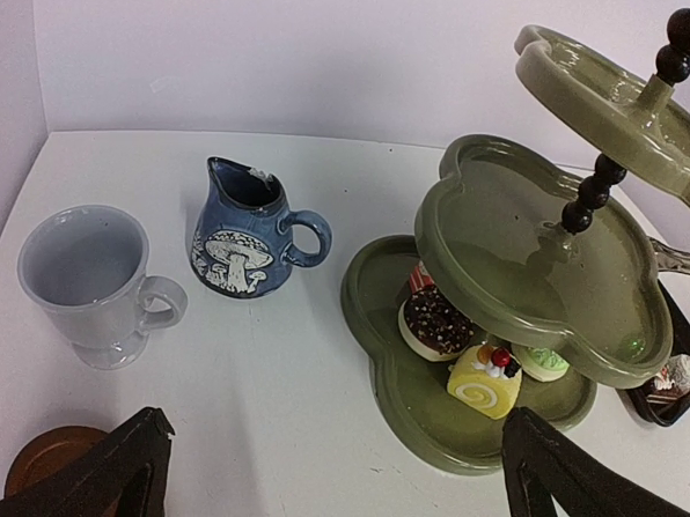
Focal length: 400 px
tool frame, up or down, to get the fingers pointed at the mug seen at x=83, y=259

down

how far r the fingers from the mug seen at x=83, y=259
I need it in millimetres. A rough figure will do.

231 millimetres

